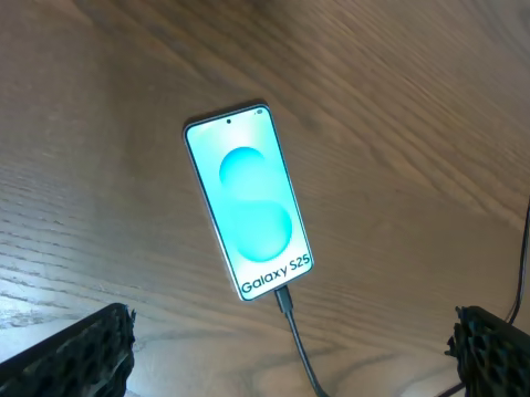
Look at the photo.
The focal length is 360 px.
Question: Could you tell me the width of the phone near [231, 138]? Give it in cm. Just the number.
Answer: 6.8

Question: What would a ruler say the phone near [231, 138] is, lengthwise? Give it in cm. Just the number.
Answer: 14.4

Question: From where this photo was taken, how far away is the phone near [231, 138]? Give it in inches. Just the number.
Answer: 10.5

